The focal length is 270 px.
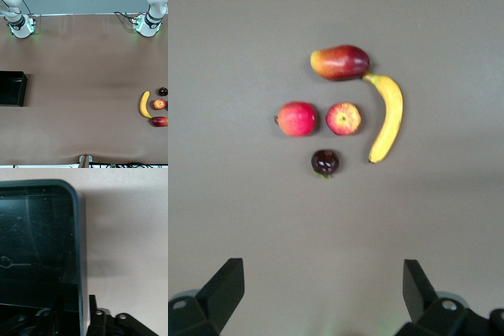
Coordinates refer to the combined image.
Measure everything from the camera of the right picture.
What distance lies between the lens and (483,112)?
0.573 metres

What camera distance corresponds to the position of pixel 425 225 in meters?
0.634

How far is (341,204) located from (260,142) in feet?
0.800

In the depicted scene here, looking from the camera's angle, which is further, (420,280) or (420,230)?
(420,230)

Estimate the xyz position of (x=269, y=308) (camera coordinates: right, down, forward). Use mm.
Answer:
(-181, 380, 728)

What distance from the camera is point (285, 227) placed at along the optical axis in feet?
2.222

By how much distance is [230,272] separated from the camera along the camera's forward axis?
0.434 feet

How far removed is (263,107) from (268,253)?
36.7cm

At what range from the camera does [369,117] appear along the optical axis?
0.605 m

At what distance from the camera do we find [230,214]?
0.688 m

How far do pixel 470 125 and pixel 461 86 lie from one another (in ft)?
0.282

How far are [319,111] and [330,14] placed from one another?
204 mm

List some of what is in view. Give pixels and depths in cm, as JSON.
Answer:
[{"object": "banana", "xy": [389, 116], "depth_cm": 56.5}]

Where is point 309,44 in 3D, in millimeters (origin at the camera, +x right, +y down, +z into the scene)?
(-58, -268, 590)

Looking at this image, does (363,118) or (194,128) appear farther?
(194,128)

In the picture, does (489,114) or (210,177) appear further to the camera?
(210,177)

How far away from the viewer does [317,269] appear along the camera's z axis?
27.14 inches

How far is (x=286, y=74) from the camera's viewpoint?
608 mm
